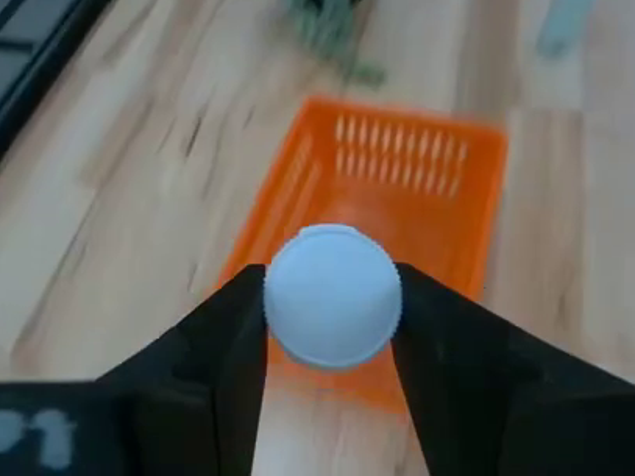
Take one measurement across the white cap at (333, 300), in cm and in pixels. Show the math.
Physical span ≈ 2.7 cm
Edges: (333, 225), (333, 369)
Span in the image = 369 - 225 = 144 px
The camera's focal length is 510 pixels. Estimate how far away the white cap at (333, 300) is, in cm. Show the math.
Depth = focal length · physical span / span in the image = 510 · 2.7 / 144 = 9.6 cm
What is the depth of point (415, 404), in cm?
8.8
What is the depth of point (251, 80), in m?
0.389
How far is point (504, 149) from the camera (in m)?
0.252
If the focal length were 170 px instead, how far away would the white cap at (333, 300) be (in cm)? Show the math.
Depth = focal length · physical span / span in the image = 170 · 2.7 / 144 = 3.2 cm
